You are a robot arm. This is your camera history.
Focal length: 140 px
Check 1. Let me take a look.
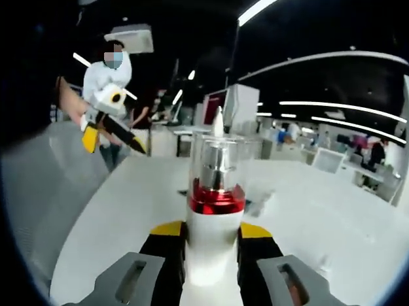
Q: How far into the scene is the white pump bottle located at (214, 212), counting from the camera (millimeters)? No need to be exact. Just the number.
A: 79
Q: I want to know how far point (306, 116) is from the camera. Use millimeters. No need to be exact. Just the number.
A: 3749
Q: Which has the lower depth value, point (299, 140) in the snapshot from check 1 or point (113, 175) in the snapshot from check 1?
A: point (113, 175) in the snapshot from check 1
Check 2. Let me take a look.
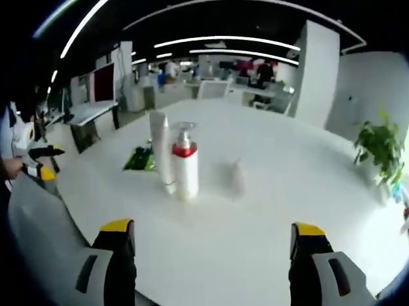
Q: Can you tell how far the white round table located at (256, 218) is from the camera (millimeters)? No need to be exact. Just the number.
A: 249
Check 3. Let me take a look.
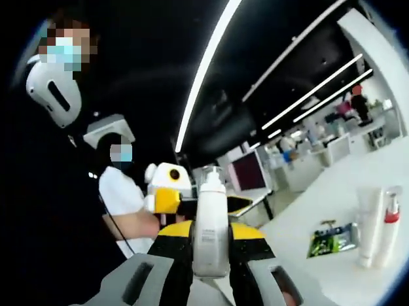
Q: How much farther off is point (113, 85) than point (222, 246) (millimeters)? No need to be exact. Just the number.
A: 1644
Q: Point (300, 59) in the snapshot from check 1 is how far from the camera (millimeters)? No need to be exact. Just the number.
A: 1881
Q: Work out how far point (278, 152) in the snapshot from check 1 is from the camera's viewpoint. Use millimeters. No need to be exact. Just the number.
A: 2632
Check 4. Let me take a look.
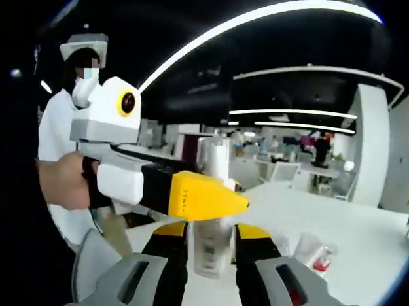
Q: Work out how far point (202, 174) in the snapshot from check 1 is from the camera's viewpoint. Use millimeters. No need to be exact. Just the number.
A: 84
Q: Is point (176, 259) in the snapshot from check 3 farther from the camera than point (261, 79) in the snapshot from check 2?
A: No.
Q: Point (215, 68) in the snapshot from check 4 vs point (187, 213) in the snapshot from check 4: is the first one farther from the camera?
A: Yes.
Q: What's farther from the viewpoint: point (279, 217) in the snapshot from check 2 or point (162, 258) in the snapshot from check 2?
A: point (279, 217) in the snapshot from check 2
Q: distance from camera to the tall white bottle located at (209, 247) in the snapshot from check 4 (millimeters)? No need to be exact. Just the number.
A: 94
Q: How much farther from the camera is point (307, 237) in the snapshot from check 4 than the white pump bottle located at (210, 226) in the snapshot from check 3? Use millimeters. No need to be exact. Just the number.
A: 83
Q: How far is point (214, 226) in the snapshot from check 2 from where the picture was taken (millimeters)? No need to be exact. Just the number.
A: 239
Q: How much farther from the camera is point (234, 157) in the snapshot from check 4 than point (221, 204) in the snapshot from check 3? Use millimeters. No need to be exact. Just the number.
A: 2874
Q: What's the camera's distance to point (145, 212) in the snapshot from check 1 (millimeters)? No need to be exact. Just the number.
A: 236
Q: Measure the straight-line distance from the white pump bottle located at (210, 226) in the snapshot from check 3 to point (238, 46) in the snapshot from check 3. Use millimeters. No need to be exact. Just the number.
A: 2712
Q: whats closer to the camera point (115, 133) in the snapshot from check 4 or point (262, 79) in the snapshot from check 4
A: point (115, 133) in the snapshot from check 4
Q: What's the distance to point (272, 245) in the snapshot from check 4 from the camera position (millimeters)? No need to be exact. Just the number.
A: 65
